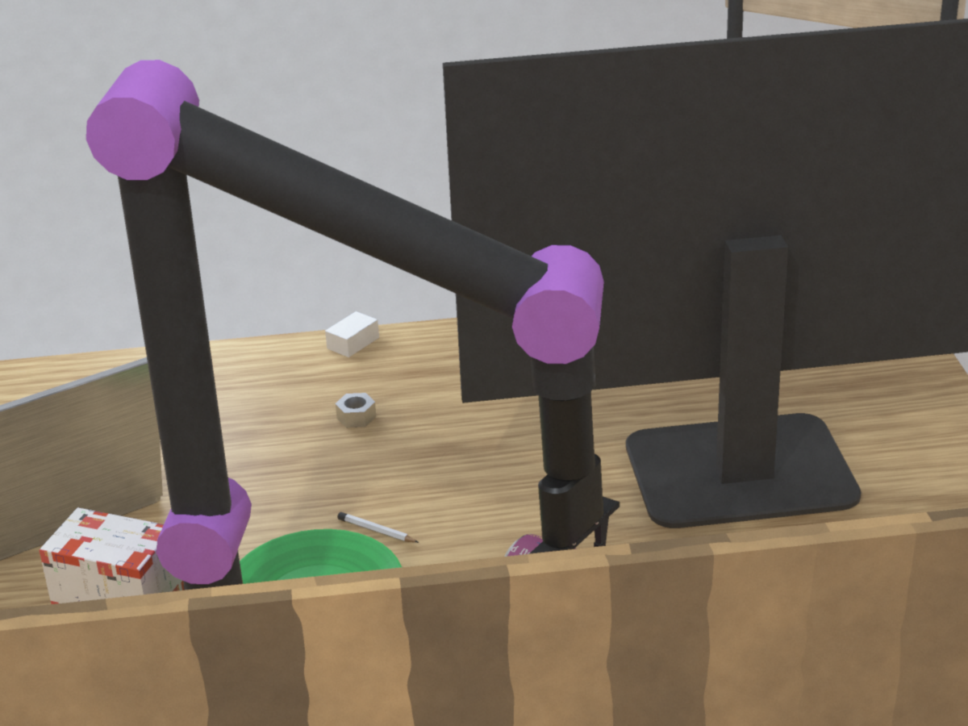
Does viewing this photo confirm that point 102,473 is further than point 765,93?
Yes

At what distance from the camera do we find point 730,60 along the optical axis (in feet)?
4.975

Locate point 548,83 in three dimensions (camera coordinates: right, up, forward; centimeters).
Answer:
(5.7, 25.0, 150.6)

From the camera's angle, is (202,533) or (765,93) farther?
(765,93)

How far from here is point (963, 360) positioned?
3.069 m

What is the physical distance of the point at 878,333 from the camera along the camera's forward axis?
1.691 m

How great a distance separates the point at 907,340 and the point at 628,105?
1.319 ft

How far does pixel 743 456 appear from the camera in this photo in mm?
1717

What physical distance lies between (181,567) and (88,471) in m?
0.326

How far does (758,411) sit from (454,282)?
55.1 centimetres

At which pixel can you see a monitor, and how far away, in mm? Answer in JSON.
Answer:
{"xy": [728, 232], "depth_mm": 1609}

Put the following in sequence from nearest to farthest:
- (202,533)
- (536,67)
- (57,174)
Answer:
(202,533) → (536,67) → (57,174)

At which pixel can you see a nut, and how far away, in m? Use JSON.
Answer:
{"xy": [356, 410], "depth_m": 1.859}

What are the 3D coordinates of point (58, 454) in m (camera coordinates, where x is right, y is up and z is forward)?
(-0.413, -0.089, 1.632)

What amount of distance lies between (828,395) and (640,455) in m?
0.249

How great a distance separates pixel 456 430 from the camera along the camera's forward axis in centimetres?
185.4

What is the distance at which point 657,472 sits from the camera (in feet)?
5.756

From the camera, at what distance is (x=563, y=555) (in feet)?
3.452

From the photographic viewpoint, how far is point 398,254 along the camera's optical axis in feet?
4.032
